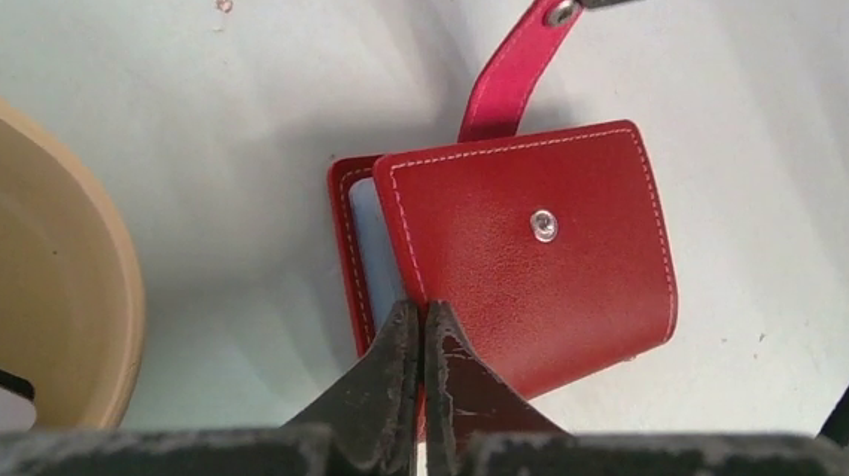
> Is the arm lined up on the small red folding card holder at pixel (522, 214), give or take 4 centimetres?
yes
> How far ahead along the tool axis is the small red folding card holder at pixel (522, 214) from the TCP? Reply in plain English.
About 3.1 centimetres along the axis.
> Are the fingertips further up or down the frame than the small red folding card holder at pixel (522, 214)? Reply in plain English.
In the frame, the fingertips appear further down.
